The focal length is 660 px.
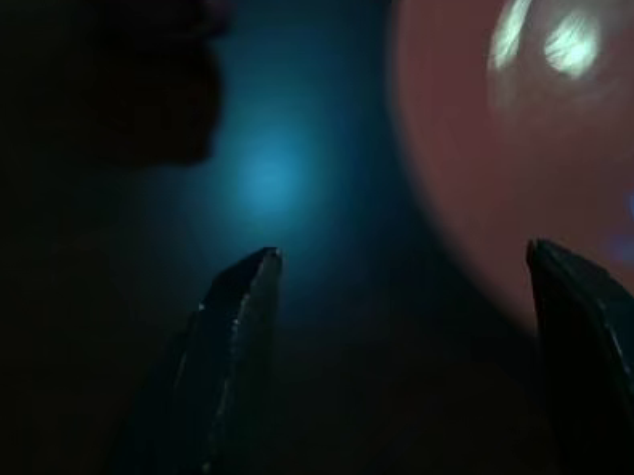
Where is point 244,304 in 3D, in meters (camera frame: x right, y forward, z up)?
(-0.010, 0.090, -0.009)

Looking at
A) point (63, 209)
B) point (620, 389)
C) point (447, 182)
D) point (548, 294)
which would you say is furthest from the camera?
point (63, 209)

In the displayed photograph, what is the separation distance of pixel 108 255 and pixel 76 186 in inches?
1.68

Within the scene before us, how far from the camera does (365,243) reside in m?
0.257

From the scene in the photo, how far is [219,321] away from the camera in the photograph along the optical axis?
8.6cm

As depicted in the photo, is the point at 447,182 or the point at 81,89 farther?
the point at 81,89

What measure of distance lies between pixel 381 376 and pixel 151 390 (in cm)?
14.9

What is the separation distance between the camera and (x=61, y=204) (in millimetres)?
259

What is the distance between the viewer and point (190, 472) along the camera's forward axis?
6.8 centimetres

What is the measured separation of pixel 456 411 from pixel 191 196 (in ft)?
0.437

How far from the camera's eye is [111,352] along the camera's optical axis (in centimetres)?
21.4

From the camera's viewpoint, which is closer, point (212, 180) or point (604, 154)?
point (604, 154)

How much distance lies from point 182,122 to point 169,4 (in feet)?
0.188

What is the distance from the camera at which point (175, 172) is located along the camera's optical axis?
10.99 inches

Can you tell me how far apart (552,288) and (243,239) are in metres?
0.171

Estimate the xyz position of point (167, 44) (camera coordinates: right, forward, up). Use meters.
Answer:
(-0.076, 0.326, 0.098)

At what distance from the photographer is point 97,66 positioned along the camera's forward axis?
328mm

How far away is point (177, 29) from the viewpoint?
12.45 inches

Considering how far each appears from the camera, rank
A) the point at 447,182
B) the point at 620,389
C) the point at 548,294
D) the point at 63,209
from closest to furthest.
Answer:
the point at 620,389, the point at 548,294, the point at 447,182, the point at 63,209

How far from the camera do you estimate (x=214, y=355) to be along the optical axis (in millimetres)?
81

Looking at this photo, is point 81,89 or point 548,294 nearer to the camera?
point 548,294

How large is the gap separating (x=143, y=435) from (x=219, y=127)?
246 mm

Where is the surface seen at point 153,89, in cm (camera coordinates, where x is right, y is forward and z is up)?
(-8.1, 32.1, 7.4)
